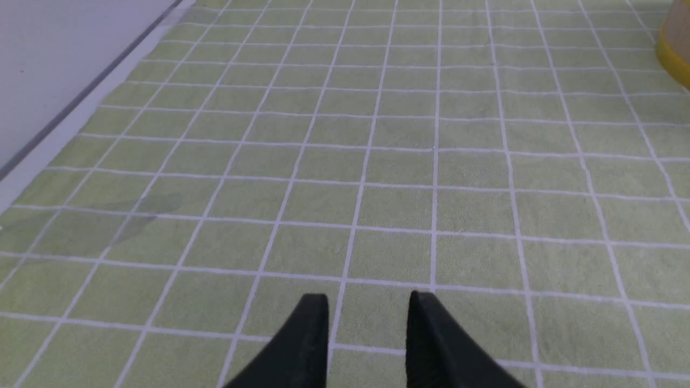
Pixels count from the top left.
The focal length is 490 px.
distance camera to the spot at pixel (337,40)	0.500 m
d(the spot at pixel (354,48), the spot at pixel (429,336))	0.431 m
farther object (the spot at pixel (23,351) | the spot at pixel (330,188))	the spot at pixel (330,188)
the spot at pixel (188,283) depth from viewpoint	0.284 m
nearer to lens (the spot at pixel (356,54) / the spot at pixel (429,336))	the spot at pixel (429,336)
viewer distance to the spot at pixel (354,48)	0.485 m
